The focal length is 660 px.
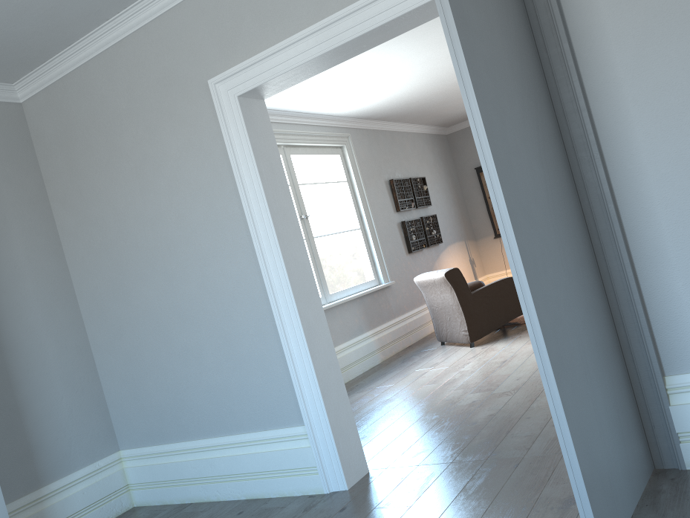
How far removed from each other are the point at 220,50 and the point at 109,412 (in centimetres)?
236

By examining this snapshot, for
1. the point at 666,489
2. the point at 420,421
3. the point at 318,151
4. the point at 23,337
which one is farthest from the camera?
the point at 318,151

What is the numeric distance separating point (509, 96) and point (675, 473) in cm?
155

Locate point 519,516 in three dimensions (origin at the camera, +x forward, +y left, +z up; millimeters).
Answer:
(2485, -664, -977)

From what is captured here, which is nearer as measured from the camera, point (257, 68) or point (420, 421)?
point (257, 68)

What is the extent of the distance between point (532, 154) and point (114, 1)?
2388mm

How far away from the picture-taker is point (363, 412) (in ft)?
16.1

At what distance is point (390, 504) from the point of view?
297 cm

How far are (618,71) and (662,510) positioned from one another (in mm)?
1573

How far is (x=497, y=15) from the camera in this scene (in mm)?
2311

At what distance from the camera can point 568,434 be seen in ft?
6.52

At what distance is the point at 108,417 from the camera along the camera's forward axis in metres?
4.20

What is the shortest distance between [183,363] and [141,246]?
2.38 ft

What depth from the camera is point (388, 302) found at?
7.54m

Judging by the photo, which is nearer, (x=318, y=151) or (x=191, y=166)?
(x=191, y=166)

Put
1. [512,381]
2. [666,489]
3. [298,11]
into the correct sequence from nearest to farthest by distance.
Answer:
[666,489] < [298,11] < [512,381]

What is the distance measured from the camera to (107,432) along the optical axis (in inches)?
164

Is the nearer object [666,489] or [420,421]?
[666,489]

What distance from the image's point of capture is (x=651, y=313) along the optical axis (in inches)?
98.4

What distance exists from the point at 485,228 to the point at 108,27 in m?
7.51

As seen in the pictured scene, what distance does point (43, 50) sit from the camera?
3.78m

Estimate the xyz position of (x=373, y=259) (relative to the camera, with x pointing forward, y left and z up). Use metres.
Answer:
(7.58, -0.33, 0.00)

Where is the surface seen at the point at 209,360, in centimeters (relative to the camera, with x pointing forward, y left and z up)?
(371, 76, -57)
